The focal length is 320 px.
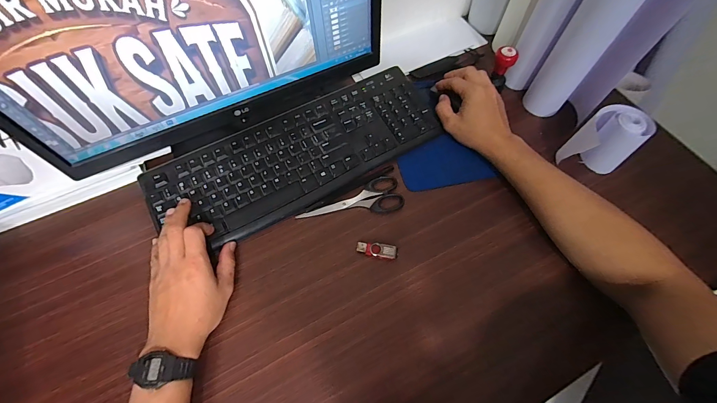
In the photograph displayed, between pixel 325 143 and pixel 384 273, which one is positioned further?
pixel 325 143

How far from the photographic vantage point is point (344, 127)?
0.494m

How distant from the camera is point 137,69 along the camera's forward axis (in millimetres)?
337

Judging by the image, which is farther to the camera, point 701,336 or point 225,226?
point 225,226

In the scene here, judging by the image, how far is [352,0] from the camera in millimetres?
393

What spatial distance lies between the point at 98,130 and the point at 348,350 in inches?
15.26

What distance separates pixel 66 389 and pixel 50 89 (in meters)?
0.330

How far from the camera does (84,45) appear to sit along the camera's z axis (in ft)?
0.985

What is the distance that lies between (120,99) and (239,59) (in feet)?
0.451

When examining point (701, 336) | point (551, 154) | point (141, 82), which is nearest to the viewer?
point (701, 336)

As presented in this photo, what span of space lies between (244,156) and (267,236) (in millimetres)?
124

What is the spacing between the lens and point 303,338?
1.278 ft

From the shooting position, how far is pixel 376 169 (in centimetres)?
48.1

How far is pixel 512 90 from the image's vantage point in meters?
0.574

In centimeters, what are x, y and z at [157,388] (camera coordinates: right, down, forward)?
(-19.8, 18.5, 31.4)

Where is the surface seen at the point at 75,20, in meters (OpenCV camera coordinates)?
(-0.252, -0.161, 0.283)

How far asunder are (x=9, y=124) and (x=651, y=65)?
106.6 centimetres

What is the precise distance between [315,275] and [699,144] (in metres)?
0.985

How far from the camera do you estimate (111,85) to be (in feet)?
1.102

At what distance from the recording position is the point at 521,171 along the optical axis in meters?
0.438

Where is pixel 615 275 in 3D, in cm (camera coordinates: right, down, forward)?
(30.2, 8.7, 37.5)

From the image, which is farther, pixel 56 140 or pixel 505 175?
pixel 505 175

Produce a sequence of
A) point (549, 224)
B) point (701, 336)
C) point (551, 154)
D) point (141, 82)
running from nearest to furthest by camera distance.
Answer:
point (701, 336) < point (141, 82) < point (549, 224) < point (551, 154)
